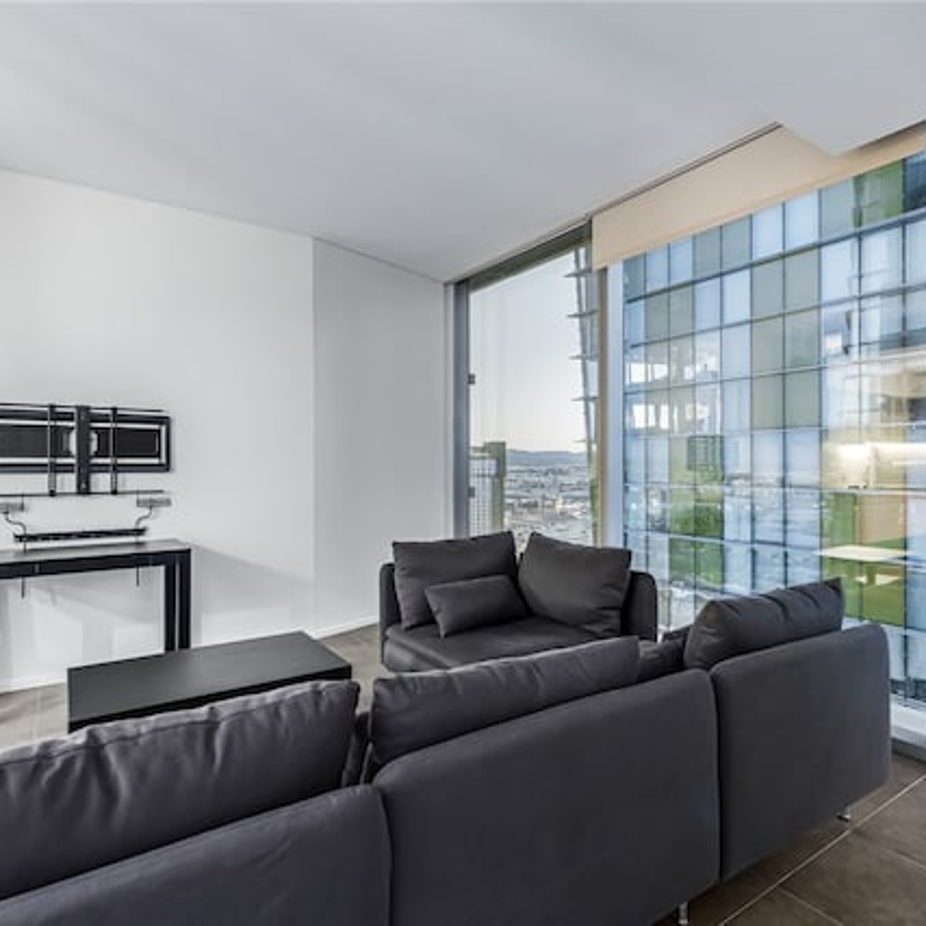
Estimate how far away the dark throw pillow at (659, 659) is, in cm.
169.8
